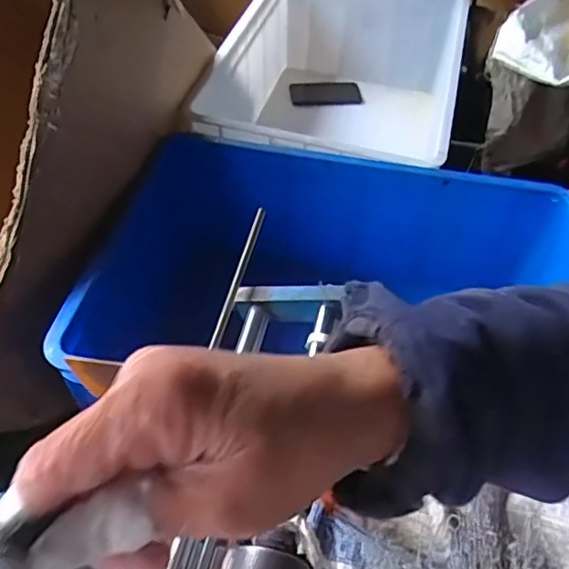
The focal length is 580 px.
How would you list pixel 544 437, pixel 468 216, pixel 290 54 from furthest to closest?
1. pixel 290 54
2. pixel 468 216
3. pixel 544 437

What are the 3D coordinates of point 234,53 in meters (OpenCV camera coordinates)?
(-0.096, -0.443, 1.108)

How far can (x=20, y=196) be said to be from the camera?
61.9cm

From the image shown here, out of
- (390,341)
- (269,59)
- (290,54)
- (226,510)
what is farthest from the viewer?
(290,54)

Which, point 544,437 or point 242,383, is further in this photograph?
point 544,437

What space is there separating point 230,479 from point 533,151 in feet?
4.463

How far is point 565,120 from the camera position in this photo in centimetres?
118.8

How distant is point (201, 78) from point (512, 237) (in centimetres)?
58.9

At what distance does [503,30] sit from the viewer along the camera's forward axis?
1078 millimetres

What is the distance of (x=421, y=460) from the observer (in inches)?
8.36

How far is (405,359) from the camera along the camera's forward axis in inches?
8.13

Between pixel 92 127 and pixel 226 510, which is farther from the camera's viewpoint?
pixel 92 127

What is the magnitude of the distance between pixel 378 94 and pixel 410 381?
1265 mm

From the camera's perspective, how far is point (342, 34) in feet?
4.651

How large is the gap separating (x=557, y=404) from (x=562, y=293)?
2.13 inches

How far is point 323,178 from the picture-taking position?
87.9 cm

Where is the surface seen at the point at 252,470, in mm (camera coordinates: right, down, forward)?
(-9, 54, 172)

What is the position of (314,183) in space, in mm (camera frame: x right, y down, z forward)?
(47, -156, 891)

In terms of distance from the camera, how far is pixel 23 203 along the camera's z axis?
621 millimetres

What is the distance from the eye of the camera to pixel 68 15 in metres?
0.641

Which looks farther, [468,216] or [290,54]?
[290,54]

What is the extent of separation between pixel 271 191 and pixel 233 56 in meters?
0.365

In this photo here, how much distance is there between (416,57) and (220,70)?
1.906 feet
